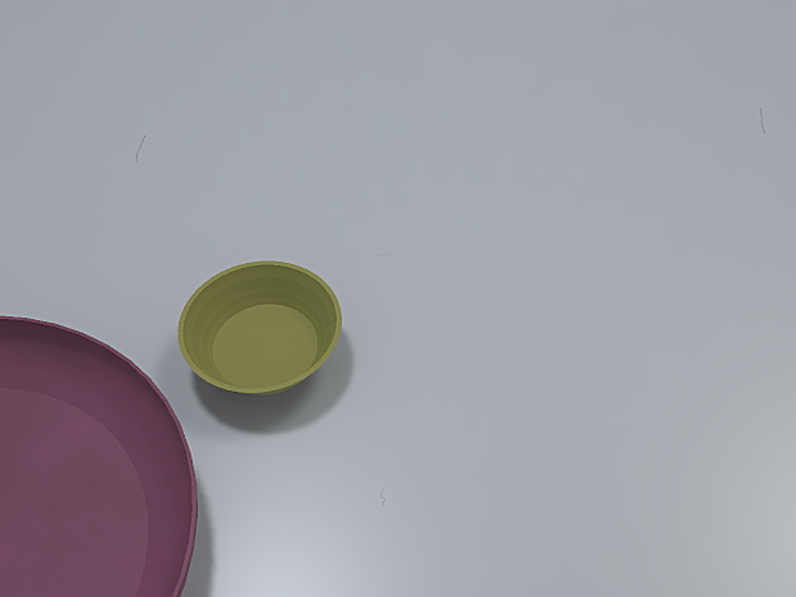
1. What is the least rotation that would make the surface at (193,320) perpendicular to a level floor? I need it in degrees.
29
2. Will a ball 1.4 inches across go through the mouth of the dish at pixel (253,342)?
yes
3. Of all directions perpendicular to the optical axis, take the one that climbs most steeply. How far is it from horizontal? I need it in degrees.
37
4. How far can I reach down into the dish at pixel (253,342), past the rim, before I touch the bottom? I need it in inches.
0.7
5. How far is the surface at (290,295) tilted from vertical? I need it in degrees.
31
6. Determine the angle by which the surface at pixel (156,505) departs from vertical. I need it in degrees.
67
